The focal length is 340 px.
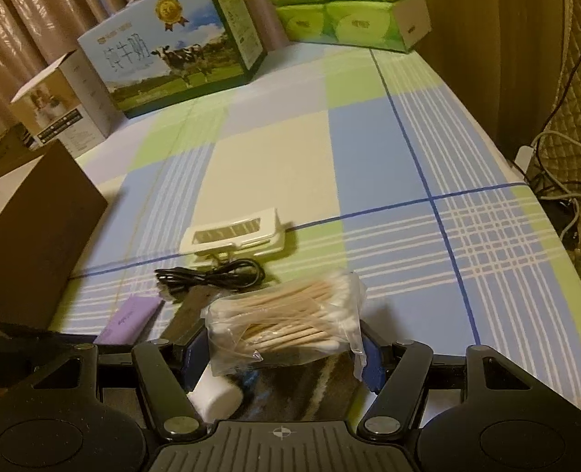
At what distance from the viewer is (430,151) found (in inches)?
11.57

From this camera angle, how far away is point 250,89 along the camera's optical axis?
489mm

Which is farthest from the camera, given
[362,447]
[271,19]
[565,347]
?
[271,19]

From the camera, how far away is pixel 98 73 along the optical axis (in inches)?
19.91

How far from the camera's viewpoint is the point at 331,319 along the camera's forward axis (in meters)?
0.13

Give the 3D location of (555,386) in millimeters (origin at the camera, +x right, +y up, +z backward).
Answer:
(157, -88, -142)

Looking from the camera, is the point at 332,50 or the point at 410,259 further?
the point at 332,50

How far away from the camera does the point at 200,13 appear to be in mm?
412

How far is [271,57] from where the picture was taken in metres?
0.56

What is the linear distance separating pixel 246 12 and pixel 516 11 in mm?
556

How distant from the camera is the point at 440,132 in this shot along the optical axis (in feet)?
1.00

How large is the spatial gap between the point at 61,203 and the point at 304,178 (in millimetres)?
283

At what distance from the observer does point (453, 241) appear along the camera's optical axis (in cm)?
23.1

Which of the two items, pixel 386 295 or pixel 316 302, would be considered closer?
pixel 316 302

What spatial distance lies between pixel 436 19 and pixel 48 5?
155.5 centimetres

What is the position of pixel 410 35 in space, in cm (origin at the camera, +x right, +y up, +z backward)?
(17.6, 29.3, -41.5)

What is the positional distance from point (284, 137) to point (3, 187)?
469mm

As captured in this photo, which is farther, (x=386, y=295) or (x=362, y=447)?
(x=386, y=295)

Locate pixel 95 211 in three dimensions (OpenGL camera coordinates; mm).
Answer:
(-252, 32, -392)

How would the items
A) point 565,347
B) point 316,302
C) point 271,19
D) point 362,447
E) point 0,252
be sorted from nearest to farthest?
point 362,447 < point 316,302 < point 565,347 < point 0,252 < point 271,19

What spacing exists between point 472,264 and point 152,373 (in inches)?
8.42

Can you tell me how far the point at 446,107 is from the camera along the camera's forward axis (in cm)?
32.8

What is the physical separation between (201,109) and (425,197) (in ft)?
1.25
